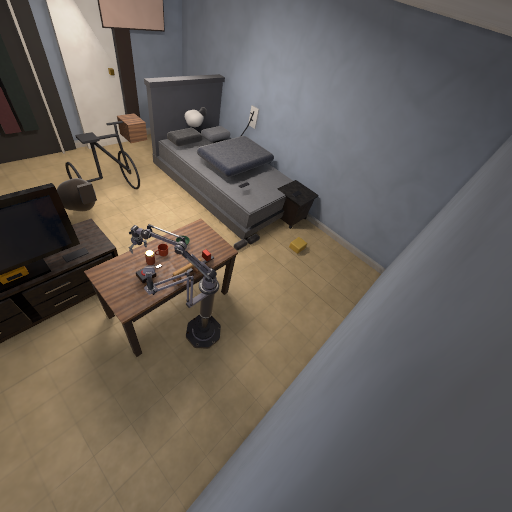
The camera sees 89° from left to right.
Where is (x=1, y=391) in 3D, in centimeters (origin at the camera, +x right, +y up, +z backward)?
(-208.7, -111.1, -212.6)

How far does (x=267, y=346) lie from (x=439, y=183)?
269.7 centimetres

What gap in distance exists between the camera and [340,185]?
383.0 centimetres

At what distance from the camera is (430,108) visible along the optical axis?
2734 millimetres

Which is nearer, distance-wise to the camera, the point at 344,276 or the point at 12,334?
the point at 12,334

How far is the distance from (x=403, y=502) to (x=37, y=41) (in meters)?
5.19

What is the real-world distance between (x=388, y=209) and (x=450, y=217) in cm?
211.3

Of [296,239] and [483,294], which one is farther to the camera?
[296,239]

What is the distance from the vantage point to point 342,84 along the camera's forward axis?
3205 mm

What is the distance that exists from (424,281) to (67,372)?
282.9cm

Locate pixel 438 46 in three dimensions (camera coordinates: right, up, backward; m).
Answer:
(1.751, 2.010, -2.487)

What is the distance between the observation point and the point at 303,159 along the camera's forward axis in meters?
4.06

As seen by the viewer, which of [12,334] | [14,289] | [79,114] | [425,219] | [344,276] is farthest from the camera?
[79,114]

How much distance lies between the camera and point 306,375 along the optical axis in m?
1.83

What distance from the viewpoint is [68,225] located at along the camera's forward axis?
222.5 centimetres

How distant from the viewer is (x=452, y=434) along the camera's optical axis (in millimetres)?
217

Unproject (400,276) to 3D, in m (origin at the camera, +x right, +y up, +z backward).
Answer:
(0.808, -0.115, -1.449)

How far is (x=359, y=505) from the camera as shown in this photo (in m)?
0.25

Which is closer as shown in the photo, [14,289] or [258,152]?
[14,289]

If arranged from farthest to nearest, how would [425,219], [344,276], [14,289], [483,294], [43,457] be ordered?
[344,276] > [425,219] > [14,289] > [43,457] > [483,294]

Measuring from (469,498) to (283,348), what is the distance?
2.83m

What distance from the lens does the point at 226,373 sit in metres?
2.57

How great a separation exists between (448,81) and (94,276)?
3.75 metres
